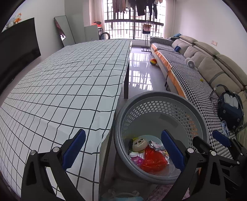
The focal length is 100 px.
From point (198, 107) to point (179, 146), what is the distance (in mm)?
741

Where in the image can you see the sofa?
(201,62)

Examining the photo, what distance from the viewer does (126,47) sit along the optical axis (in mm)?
574

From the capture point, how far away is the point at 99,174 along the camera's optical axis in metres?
0.107

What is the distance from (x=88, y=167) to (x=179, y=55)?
2.144m

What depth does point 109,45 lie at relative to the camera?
0.629 m

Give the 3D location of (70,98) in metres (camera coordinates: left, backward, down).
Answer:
(0.147, -0.234, -0.015)

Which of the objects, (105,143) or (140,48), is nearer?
(105,143)

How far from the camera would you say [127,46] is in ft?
1.901

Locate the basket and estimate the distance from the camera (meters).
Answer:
(199, 117), 0.220 meters

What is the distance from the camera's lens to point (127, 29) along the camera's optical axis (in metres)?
2.932

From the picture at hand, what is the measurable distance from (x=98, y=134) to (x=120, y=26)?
4.116 m

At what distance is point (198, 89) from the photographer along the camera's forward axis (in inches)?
28.33

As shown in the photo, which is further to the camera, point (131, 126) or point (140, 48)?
point (140, 48)

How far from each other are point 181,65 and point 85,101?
1.358m

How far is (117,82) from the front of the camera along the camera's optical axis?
0.270 metres

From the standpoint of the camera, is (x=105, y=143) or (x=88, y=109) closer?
(x=105, y=143)

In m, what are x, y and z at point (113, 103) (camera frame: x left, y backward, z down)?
(0.023, -0.213, 0.001)

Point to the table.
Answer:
(65, 86)

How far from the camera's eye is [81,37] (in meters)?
1.758
